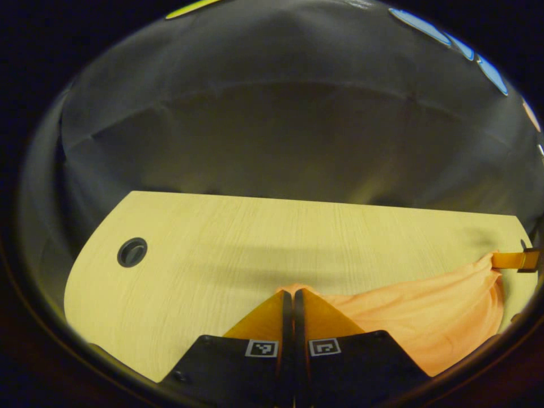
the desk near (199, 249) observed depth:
214 mm
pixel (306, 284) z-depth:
171 mm
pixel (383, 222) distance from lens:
234 mm
